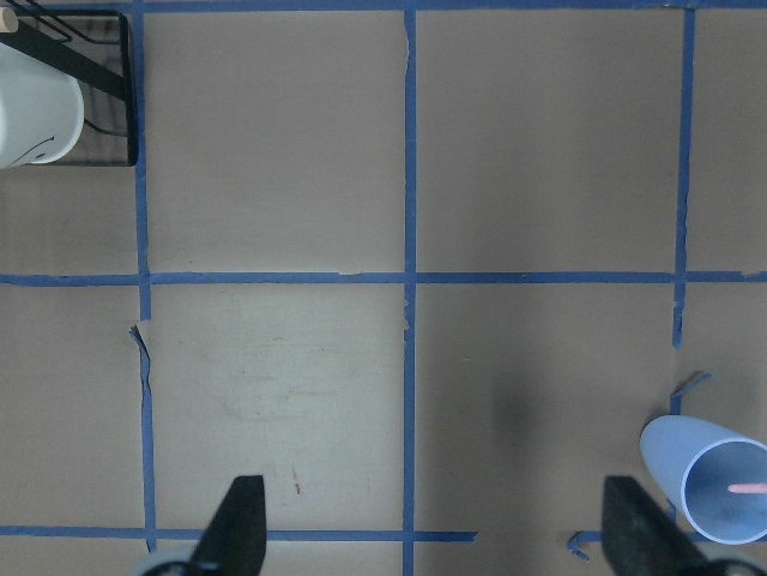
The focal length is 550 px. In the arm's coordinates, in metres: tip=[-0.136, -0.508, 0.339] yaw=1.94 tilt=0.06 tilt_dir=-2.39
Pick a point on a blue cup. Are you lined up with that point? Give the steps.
Blue cup: at (693, 456)
Going straight down, the gripper lands at: (408, 332)
Gap right in the image ~ 0.215 m
Gap up in the image ~ -0.087 m
Image right, in the arm's axes = (cos(yaw), sin(yaw)) = (cos(1.94), sin(1.94)) = (-0.361, 0.933)
Image up, in the arm's axes = (-sin(yaw), cos(yaw)) = (-0.933, -0.361)
Move = gap right * image right + gap up * image up = 0.215 * (-0.361, 0.933) + (-0.087) * (-0.933, -0.361) = (0.004, 0.232) m
New position = tip + move = (-0.136, -0.508) + (0.004, 0.232) = (-0.132, -0.276) m
Distance to move = sqrt(0.004**2 + 0.232**2) = 0.232 m
Lined up (within 0.02 m)? 0.232 >= 0.02, so no
